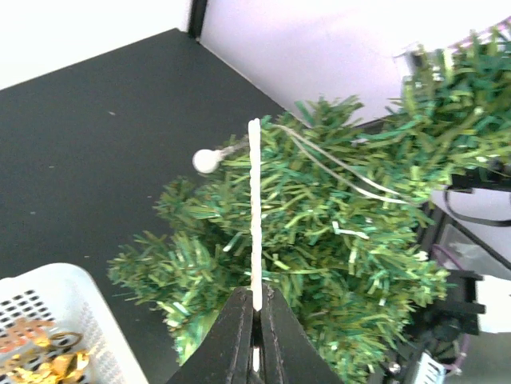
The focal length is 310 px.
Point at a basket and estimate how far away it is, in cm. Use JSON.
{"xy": [59, 294], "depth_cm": 33.8}
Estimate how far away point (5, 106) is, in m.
0.517
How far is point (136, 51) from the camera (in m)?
0.685
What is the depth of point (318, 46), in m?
0.672
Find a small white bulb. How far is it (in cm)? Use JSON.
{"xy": [206, 160], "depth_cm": 19.6}
